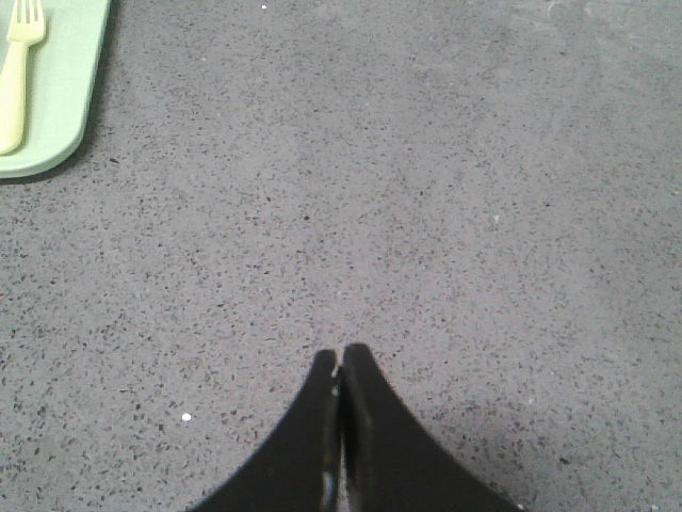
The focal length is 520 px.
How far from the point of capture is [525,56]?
41.3 centimetres

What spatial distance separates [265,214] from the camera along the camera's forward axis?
306 millimetres

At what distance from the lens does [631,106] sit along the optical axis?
1.258 feet

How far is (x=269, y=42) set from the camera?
40.5 centimetres

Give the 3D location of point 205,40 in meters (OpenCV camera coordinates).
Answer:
(-0.101, -0.155, 0.401)

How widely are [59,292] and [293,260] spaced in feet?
0.392

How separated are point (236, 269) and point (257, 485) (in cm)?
22.1

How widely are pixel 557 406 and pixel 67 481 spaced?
0.714 ft

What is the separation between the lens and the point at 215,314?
0.266 metres

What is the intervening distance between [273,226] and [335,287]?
0.053 m

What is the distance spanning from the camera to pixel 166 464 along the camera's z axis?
0.734 feet

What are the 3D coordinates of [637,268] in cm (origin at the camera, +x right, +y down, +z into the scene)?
(16.9, 1.4, 29.8)

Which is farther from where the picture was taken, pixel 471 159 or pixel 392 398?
pixel 471 159

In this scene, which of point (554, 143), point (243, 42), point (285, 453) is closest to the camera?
point (285, 453)

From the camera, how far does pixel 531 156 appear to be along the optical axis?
34.7 cm

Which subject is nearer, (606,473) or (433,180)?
(606,473)

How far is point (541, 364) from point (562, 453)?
4.2cm

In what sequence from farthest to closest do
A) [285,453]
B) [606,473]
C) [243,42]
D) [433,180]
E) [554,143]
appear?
1. [243,42]
2. [554,143]
3. [433,180]
4. [606,473]
5. [285,453]

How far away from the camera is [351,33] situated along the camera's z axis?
0.418 metres

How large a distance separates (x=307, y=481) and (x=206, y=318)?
20.7cm

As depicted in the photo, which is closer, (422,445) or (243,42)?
(422,445)

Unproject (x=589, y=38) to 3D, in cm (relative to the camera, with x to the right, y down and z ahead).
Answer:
(20.6, -16.7, 43.2)

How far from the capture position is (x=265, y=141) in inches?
13.43
